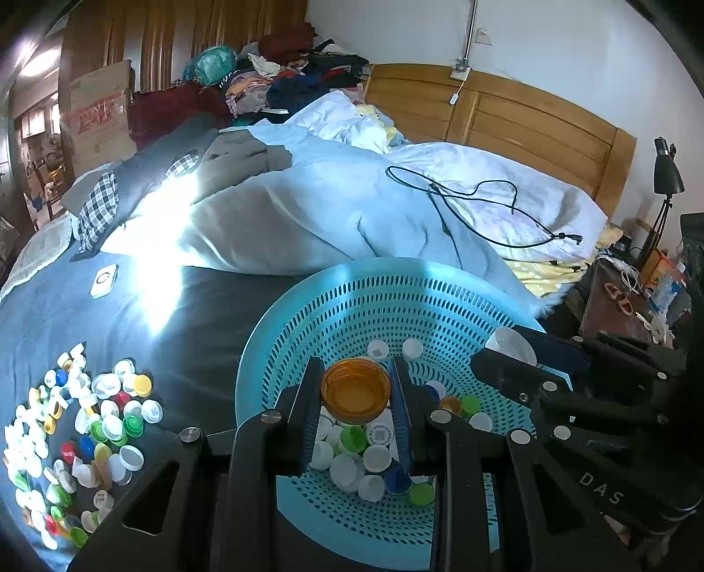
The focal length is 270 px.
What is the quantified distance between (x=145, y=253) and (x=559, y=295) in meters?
0.940

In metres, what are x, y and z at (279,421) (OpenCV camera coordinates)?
(-0.022, 0.038, 0.075)

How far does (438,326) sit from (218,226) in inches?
19.08

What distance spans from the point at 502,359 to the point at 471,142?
118.5 centimetres

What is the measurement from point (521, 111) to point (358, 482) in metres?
1.265

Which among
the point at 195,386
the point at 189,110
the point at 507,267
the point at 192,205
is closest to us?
the point at 195,386

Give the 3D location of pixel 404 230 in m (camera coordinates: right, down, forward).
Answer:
(0.094, -0.121, 0.472)

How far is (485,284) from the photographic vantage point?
13.45 inches

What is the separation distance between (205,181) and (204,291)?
37.5cm

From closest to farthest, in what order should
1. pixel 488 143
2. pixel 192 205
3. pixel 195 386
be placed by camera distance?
pixel 195 386 < pixel 192 205 < pixel 488 143

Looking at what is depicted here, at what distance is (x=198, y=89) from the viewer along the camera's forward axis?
1.033 metres

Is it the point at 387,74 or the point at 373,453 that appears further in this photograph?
the point at 387,74

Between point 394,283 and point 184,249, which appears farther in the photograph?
point 184,249

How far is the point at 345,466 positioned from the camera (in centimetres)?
24.1

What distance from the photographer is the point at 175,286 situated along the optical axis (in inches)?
17.55

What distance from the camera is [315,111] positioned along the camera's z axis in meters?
1.109

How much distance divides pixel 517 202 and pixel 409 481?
2.354ft

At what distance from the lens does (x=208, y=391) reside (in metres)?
0.304

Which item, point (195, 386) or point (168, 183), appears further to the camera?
point (168, 183)

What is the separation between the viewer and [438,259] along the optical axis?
0.456m

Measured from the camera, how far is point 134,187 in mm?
513

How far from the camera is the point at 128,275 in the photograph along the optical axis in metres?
0.445

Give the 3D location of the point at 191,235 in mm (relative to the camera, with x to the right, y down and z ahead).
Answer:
(-350, -135, 503)
